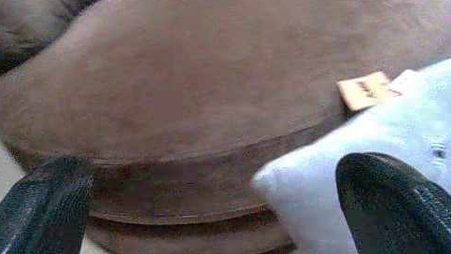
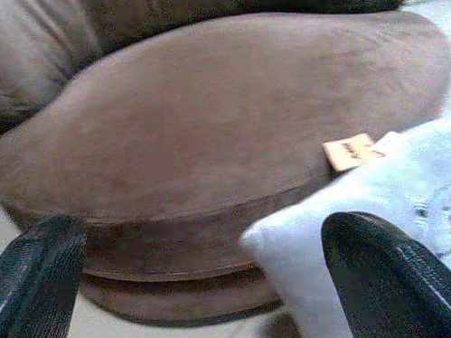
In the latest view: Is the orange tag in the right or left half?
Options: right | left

right

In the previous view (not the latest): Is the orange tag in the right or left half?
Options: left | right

right

